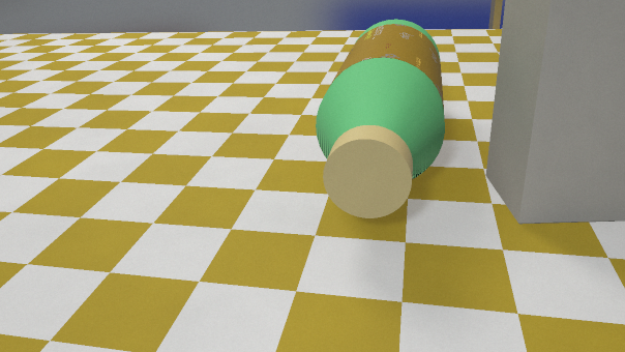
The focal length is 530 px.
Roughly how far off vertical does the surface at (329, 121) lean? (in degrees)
23°
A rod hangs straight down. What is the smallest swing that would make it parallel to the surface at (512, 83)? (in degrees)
0°
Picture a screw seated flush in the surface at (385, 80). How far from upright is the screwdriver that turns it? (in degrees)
25°
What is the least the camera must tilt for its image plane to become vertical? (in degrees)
26°
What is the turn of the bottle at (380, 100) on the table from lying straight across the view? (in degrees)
79°
